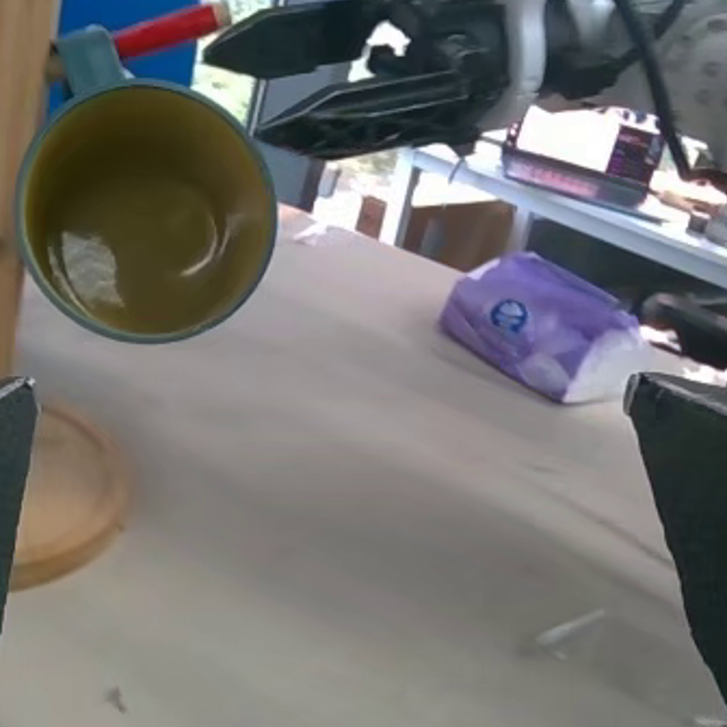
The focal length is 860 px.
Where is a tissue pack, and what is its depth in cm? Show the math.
Pixel: (533, 323)
Endpoints: (517, 384), (577, 276)
Size in pixels = √((577 − 517)² + (384 − 276)²) = 124 px
True size ≈ 8.0 cm
Depth = focal length × true size / size in pixels = 860 × 8.0 / 124 = 55.5 cm
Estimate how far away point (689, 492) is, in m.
0.089
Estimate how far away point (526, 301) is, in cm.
54.3
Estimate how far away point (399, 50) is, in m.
0.341
